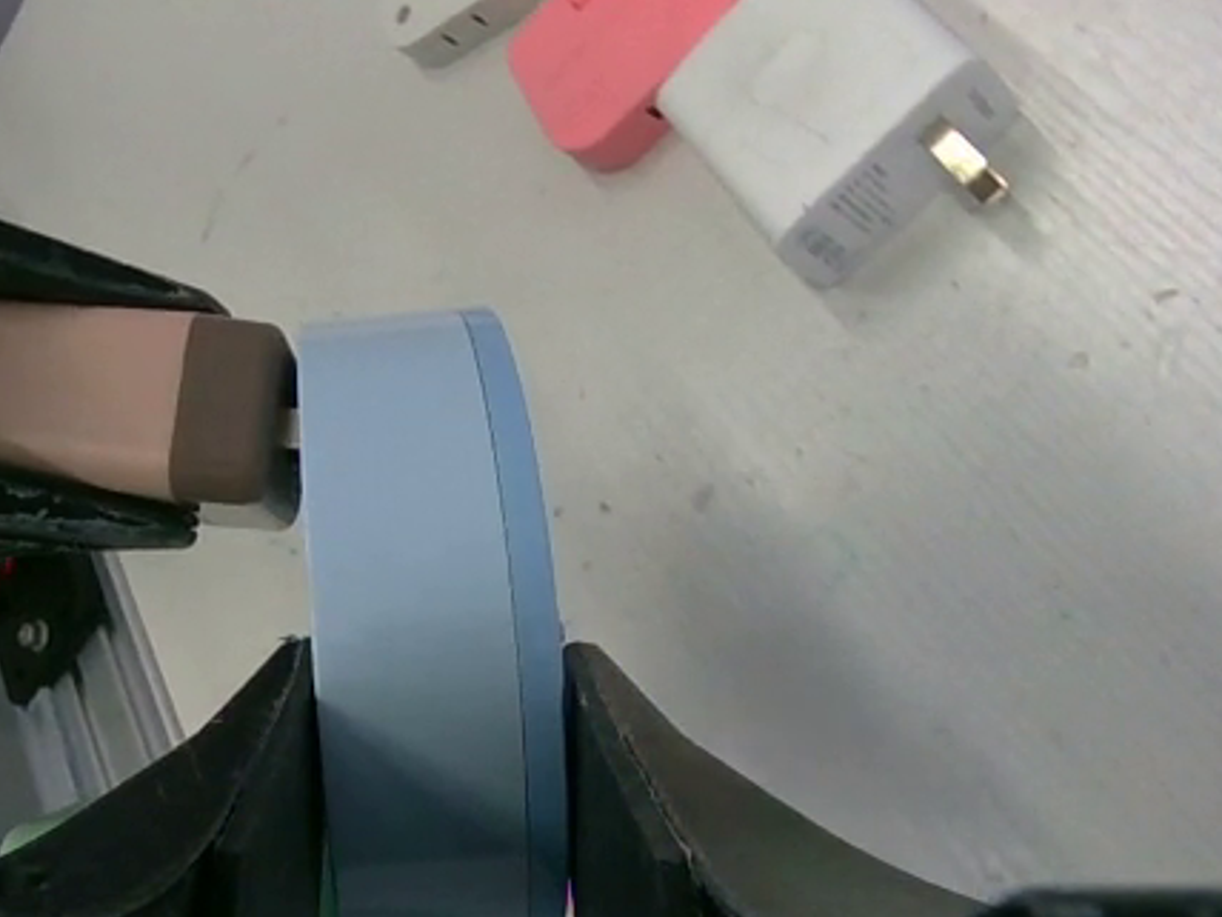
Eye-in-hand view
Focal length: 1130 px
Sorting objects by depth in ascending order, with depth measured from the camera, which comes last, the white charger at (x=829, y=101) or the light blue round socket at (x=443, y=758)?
the white charger

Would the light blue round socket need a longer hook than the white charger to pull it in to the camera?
no

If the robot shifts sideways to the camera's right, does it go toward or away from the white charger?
toward

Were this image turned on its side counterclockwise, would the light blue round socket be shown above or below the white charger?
below

